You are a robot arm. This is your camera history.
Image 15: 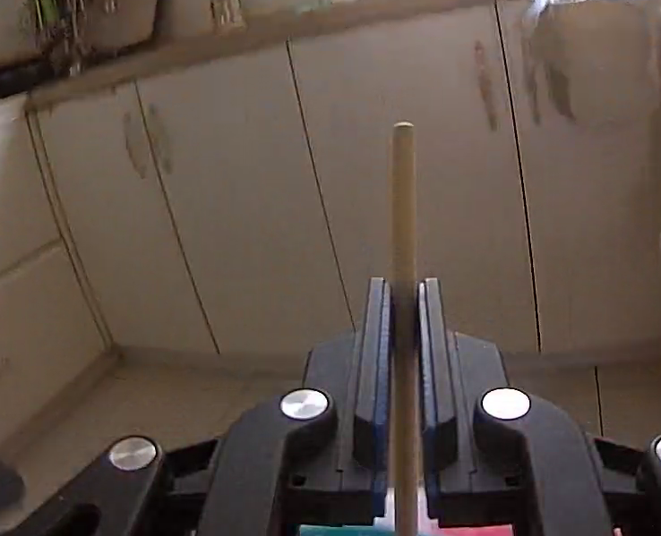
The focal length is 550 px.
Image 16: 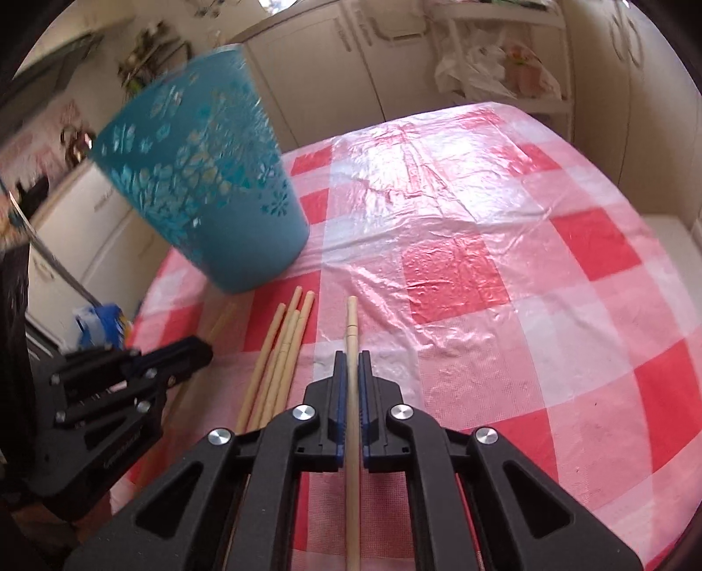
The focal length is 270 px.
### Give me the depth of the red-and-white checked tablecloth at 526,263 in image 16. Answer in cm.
13.3 cm

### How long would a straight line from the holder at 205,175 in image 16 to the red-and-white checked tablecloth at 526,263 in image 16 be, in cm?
18.8 cm

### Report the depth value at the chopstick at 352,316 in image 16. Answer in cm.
14.7 cm

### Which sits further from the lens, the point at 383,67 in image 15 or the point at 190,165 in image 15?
the point at 190,165 in image 15

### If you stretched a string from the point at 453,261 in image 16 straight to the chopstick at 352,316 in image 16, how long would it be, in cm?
6.8 cm

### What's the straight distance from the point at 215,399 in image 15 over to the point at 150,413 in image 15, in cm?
17.3 cm

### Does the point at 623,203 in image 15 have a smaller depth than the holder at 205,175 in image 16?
no

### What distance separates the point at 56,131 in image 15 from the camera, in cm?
120.0 cm

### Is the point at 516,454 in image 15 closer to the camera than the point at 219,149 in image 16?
yes

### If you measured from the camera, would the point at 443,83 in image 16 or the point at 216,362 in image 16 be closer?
the point at 216,362 in image 16

